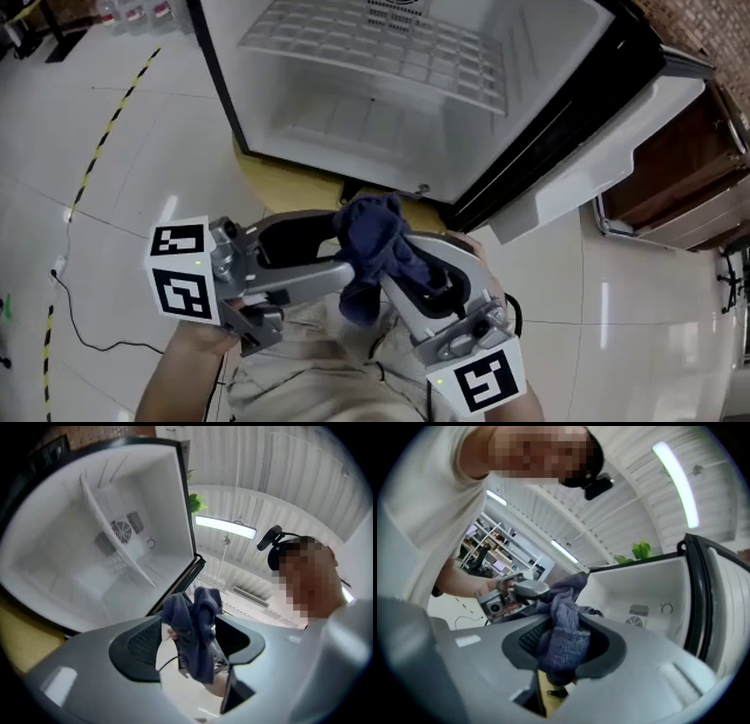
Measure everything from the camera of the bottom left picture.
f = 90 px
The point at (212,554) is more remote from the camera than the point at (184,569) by 2.17m.
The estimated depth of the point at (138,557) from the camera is 0.37m.
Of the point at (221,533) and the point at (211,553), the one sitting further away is the point at (211,553).
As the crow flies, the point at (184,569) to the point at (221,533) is 2.01m.
